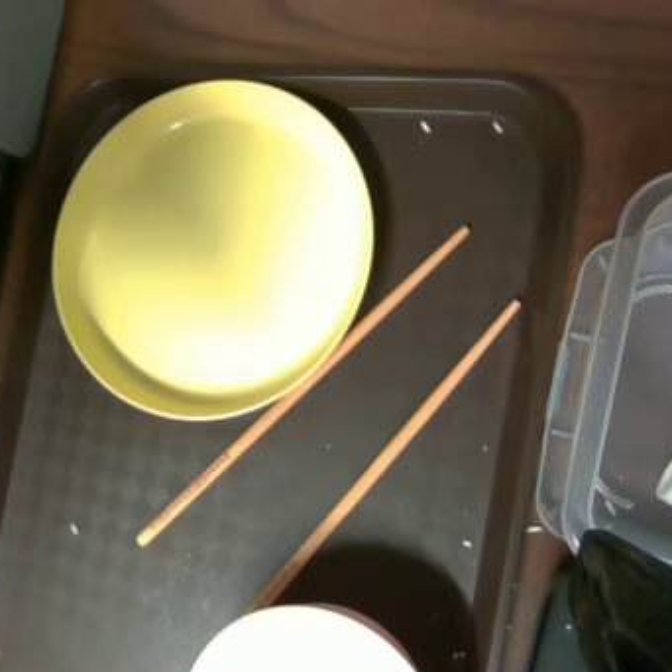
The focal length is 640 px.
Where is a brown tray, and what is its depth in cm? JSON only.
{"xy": [89, 612], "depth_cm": 36.4}
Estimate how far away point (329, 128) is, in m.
0.331
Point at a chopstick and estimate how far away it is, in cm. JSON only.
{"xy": [443, 252], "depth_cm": 31.9}
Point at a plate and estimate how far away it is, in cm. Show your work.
Position in the image: (211, 248)
Endpoints: (213, 81), (213, 417)
Span in pixels = 417 - 81 = 336 px
True span ≈ 18.6 cm
Distance = focal length × true span / span in pixels = 640 × 18.6 / 336 = 35.4 cm
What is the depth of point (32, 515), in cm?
38.3
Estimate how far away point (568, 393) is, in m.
0.290
